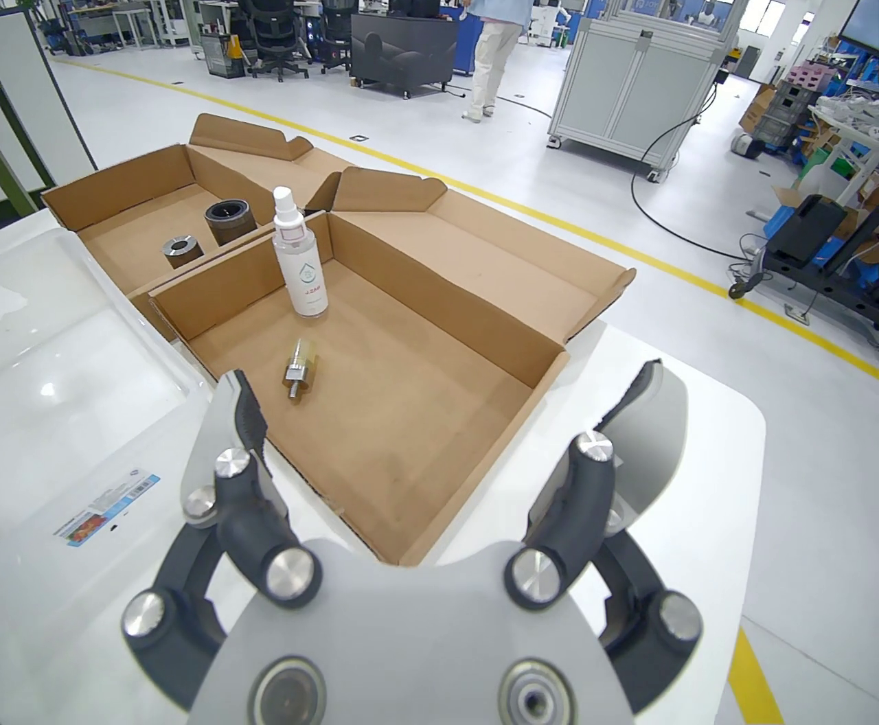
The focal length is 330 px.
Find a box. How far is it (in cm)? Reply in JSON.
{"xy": [456, 305], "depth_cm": 35.2}
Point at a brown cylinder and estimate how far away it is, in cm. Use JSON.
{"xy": [230, 220], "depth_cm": 37.6}
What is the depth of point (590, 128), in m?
2.51
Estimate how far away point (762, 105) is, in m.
3.63
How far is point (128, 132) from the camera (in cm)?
234.1
